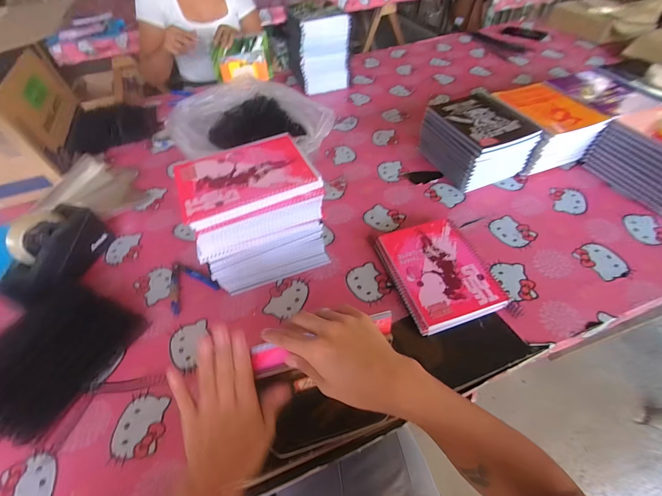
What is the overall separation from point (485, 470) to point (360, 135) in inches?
31.67

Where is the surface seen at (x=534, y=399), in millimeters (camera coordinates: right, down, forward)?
(856, 636, 1269)

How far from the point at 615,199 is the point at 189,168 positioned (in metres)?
0.853

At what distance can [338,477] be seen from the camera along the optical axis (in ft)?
1.727

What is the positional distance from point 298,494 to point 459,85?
1211 mm

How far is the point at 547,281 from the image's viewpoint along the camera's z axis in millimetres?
541

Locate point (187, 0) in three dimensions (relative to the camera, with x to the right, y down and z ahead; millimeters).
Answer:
(-506, -873, 1062)

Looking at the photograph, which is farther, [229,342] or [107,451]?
[107,451]

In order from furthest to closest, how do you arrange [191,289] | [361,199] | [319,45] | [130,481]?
[319,45] → [361,199] → [191,289] → [130,481]

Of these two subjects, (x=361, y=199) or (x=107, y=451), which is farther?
(x=361, y=199)

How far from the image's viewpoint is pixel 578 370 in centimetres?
121.3

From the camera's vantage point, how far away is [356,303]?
535 millimetres

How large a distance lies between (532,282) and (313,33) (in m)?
0.919

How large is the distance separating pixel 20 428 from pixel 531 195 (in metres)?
1.009

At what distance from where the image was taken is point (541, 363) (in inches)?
49.20

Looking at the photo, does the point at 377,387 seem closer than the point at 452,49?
Yes

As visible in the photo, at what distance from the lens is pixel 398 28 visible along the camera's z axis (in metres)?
2.319

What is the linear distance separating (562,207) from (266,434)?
717 millimetres

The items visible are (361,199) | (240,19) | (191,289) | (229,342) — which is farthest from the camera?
(240,19)

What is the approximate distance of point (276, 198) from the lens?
0.438 meters

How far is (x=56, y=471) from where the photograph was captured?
407mm

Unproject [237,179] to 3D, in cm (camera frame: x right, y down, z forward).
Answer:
(-14.2, -10.4, 46.0)

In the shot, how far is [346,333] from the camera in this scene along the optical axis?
295mm
